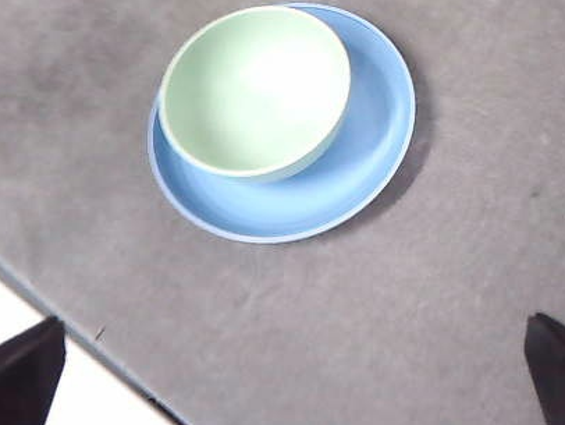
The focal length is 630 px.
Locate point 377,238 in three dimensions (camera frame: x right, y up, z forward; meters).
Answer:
(0.065, -0.018, 0.429)

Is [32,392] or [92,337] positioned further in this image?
[92,337]

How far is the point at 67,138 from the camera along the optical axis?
20.42 inches

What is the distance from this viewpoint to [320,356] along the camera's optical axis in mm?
410

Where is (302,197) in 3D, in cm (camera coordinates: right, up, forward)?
(1.4, 1.1, 44.8)

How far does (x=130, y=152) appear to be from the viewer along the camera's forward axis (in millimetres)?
502

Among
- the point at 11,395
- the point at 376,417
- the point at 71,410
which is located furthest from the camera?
the point at 71,410

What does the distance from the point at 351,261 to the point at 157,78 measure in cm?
23.0

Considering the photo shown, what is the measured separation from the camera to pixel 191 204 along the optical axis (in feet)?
1.492

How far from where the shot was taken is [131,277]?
0.461 metres

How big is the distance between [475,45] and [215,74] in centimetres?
19.8

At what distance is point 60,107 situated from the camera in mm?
532

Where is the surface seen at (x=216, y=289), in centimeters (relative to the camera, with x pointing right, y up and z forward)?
(-4.6, -5.4, 44.3)

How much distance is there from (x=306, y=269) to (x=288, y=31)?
6.80 inches

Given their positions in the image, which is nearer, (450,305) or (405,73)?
(450,305)

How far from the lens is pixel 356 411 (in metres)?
0.393

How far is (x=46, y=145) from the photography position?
0.521 meters

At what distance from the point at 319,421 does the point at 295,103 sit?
0.223 m

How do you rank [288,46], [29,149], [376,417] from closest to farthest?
[376,417] → [288,46] → [29,149]

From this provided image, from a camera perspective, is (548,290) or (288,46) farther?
(288,46)

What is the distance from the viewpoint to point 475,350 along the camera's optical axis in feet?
1.280

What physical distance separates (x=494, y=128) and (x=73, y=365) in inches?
13.31

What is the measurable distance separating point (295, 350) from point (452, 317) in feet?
0.339
